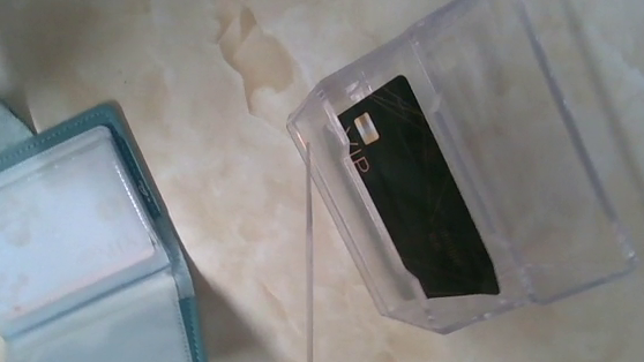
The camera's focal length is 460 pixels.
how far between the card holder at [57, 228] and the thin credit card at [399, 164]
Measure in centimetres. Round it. Roughly 16 cm in a straight line.
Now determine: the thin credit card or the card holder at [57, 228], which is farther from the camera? My answer is the card holder.
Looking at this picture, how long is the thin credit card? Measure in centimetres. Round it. Probably 8 cm.
